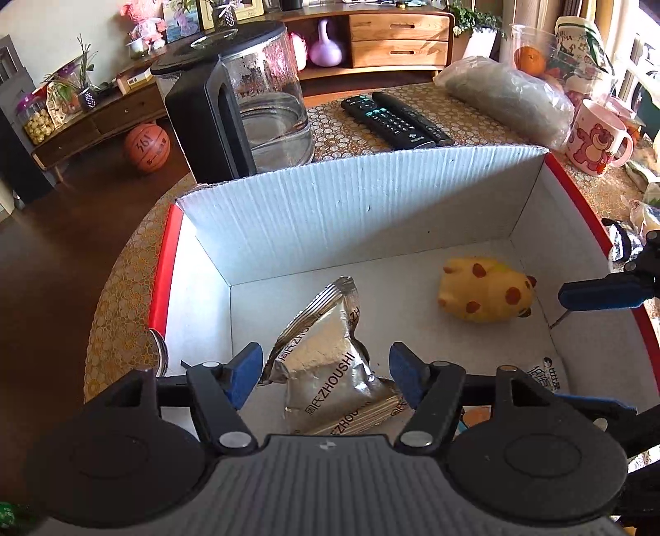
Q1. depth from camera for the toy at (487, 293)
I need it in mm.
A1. 192 mm

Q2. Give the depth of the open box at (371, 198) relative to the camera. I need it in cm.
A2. 21.1 cm

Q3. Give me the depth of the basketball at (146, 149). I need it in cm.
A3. 109.0 cm

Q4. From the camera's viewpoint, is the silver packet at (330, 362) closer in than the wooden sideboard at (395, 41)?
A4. yes

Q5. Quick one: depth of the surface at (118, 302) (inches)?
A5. 11.1 in

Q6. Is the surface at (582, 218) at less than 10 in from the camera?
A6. yes

